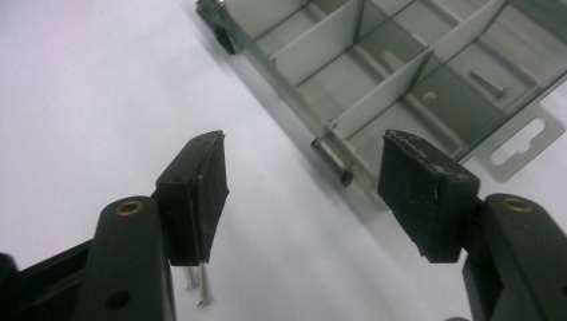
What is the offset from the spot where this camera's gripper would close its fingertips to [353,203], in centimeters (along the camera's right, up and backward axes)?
(3.2, -1.9, -5.4)

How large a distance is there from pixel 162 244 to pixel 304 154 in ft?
0.411

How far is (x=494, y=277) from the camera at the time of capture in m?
0.065

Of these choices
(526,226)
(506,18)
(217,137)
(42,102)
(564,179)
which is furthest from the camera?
(42,102)

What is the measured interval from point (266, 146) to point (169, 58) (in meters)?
0.101

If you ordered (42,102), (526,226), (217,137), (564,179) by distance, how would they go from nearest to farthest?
1. (526,226)
2. (217,137)
3. (564,179)
4. (42,102)

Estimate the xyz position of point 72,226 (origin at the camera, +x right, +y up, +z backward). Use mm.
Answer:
(-133, -42, -182)

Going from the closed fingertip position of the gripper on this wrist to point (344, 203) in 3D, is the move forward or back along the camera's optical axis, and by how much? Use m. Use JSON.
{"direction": "forward", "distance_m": 0.055}

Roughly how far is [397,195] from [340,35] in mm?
118

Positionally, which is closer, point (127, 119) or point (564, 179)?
point (564, 179)

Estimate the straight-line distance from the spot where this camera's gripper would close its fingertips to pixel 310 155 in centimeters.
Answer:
6.6

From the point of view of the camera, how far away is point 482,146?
0.437ft

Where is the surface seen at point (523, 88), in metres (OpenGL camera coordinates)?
(0.144, 0.043, -0.172)

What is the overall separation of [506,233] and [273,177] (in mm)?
128

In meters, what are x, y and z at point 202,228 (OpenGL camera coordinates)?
(-0.021, -0.017, -0.075)

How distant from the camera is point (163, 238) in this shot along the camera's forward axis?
64 millimetres

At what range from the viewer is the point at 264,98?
191mm

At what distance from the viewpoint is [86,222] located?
0.597 feet

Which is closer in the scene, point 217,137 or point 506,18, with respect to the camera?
point 217,137

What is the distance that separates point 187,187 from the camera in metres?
0.069

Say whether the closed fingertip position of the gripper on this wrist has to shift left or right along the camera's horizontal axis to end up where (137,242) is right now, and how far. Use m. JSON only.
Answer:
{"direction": "left", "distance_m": 0.039}

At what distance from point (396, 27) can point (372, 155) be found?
0.070 m

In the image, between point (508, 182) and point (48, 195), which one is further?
point (48, 195)

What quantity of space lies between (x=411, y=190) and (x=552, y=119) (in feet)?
0.341

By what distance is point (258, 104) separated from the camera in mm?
190

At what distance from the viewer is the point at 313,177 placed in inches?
6.84

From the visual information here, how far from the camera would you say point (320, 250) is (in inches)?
6.37
